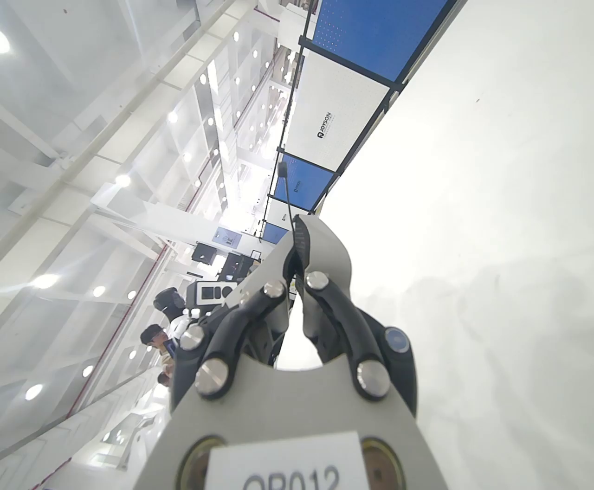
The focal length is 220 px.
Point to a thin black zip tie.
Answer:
(286, 192)

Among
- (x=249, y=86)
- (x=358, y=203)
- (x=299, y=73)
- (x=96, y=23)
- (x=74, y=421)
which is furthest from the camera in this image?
(x=249, y=86)

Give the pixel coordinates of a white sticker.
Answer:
(282, 460)

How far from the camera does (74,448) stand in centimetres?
543.7

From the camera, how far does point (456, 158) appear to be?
20.5cm

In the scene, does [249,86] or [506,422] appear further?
[249,86]

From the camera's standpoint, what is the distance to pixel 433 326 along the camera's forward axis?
0.163 metres

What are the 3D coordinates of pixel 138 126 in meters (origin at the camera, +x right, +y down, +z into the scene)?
(-4.512, -2.954, 5.733)

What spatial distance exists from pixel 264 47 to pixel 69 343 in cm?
1193.4

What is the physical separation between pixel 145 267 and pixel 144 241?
3.596 ft

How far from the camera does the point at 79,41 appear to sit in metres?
4.573

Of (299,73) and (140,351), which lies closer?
(299,73)

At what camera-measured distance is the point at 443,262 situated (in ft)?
0.580

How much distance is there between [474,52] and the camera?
23.0 centimetres

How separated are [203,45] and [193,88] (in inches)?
54.68

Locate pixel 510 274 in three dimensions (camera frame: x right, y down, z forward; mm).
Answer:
(126, 25, 127)

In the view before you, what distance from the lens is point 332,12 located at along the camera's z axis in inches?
69.27

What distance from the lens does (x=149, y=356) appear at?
23.748 feet

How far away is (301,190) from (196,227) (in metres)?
3.314
